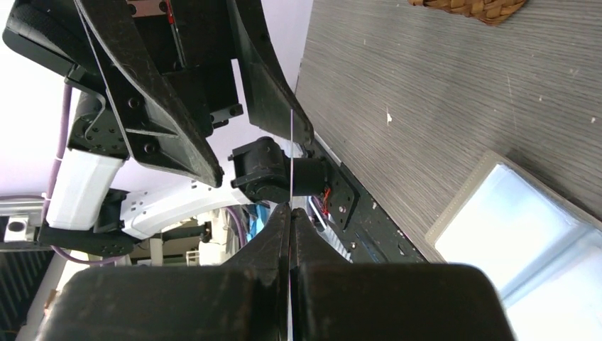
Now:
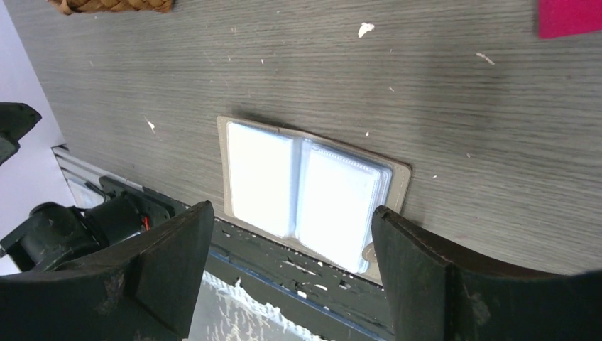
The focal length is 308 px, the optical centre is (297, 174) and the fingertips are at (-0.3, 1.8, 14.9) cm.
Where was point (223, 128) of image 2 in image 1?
[488, 165]
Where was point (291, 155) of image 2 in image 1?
[560, 239]
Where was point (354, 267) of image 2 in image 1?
out of view
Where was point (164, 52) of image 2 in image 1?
[453, 61]
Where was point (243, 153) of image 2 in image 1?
[491, 203]
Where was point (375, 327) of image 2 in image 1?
out of view
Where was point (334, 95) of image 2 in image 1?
out of view
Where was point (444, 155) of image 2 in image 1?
out of view
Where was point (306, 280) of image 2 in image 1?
out of view
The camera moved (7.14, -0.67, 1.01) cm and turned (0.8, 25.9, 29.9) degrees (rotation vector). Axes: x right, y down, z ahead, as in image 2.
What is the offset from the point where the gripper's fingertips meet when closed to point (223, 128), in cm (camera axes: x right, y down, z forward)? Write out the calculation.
Match in image 1: (488, 165)
Lens distortion: small
Corrected for the turn = (488, 165) rotated by (-0.8, -25.9, -29.9) degrees = (310, 122)
Disparity in x = 310 - 223 = 87 px
Pixels from centre = 310 - 297 = 13 px
Depth = (focal length × move right - pixels from centre × move ahead) / disparity = (308 × 7.14 - 13 × 1.01) / 87 = (2199.12 - 13.13) / 87 = 2185.99 / 87 = 25.1 cm
Right of the camera = (x - centre x) × depth / focal length = (223 - 297) × 25.1 / 308 = -6.0 cm
Down from the camera = (y - centre y) × depth / focal length = (128 - 174) × 25.1 / 308 = -3.7 cm
From the fingertips = (right, down, depth) - fingertips = (-6.0, -3.7, 25.1) - (-0.3, 1.8, 14.9) = (-5.7, -5.5, 10.2) cm
Between the fingers? no
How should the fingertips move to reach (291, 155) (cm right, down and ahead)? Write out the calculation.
Match in image 1: (560, 239)
Lens distortion: small
Corrected for the turn = (560, 239) rotated by (-0.8, -25.9, -29.9) degrees = (380, 150)
Disparity in x = 380 - 291 = 89 px
Pixels from centre = 380 - 297 = 83 px
Depth = (focal length × move right - pixels from centre × move ahead) / disparity = (308 × 7.14 - 83 × 1.01) / 89 = (2199.12 - 83.83) / 89 = 2115.29 / 89 = 23.8 cm
Right of the camera = (x - centre x) × depth / focal length = (291 - 297) × 23.8 / 308 = -0.5 cm
Down from the camera = (y - centre y) × depth / focal length = (155 - 174) × 23.8 / 308 = -1.5 cm
From the fingertips = (right, down, depth) - fingertips = (-0.5, -1.5, 23.8) - (-0.3, 1.8, 14.9) = (-0.2, -3.3, 8.9) cm
Between the fingers? no
